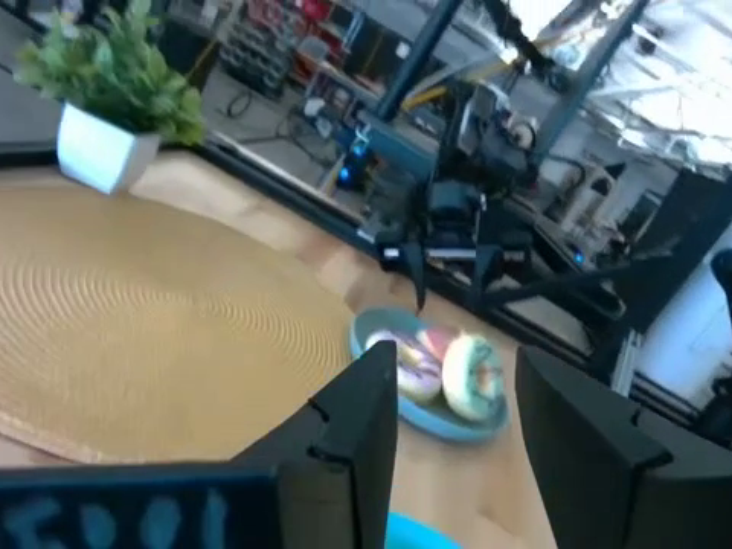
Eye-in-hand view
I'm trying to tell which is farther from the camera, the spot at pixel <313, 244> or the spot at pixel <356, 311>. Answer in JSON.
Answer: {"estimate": "spot at pixel <313, 244>"}
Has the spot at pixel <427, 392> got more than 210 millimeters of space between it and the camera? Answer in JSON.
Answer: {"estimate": true}
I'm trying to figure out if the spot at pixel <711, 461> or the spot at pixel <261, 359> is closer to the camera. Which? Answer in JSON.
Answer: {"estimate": "spot at pixel <711, 461>"}
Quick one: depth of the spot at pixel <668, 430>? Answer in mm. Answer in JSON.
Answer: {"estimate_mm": 64}
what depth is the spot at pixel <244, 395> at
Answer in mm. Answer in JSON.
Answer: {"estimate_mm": 312}
